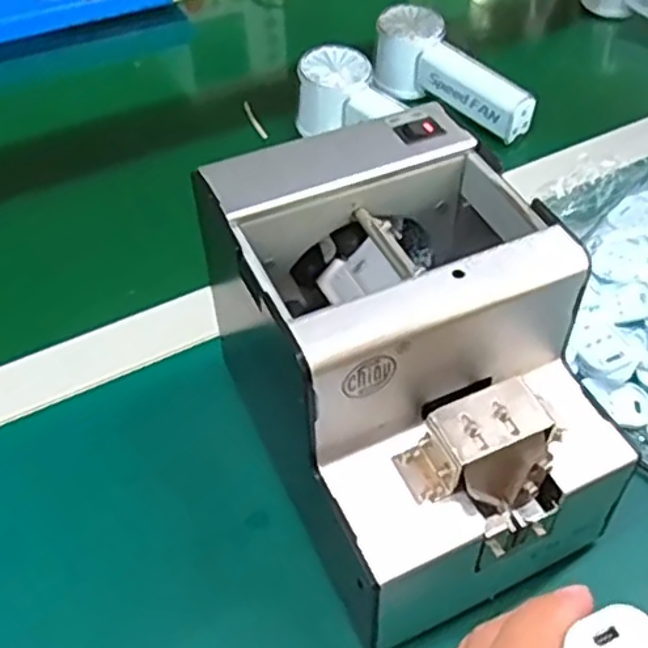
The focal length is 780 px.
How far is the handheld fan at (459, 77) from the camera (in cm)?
62.2
